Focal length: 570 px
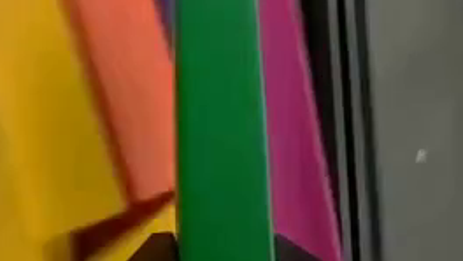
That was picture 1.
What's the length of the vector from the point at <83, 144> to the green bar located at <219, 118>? About 5.4 cm, straight-line.
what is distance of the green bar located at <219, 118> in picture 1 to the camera 9.3 cm from the camera.
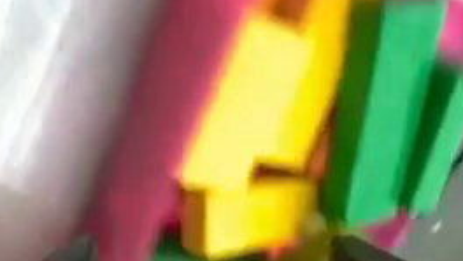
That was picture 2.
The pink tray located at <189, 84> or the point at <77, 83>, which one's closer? Going with the pink tray located at <189, 84>.
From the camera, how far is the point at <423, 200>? Roughly 24.5 cm from the viewpoint.
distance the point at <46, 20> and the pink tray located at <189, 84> Around 6.5 cm.
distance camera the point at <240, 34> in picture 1 Roughly 9.8 cm from the viewpoint.
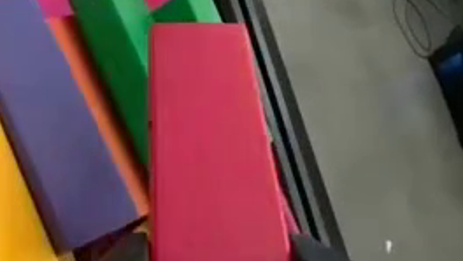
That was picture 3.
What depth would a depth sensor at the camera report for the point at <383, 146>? Somewhere near 199.6 cm.
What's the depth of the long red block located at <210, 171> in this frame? About 11.0 cm.
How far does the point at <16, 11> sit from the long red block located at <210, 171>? They're about 8.7 cm apart.
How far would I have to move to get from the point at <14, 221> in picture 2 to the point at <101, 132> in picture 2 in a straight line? Roughly 5.5 cm.
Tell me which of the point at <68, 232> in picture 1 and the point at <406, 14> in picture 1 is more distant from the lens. the point at <406, 14> in picture 1
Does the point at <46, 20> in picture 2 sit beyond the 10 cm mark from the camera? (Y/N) Y
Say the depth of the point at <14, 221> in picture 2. It's about 23.9 cm away.
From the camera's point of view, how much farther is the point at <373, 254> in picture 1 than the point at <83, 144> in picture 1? 15.7 cm behind.
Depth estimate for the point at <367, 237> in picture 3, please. The depth is 177.2 cm.
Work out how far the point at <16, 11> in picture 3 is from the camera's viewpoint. Roughly 15.9 cm from the viewpoint.
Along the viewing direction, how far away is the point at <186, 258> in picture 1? It's 8.7 cm away.
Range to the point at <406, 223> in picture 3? 194.4 cm or so.
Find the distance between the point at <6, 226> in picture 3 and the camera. I'd say 14.0 cm.
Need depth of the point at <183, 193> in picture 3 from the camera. The depth is 10.5 cm.
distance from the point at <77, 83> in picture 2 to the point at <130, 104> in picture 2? 2.3 cm
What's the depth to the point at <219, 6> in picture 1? Looks like 9.9 cm.
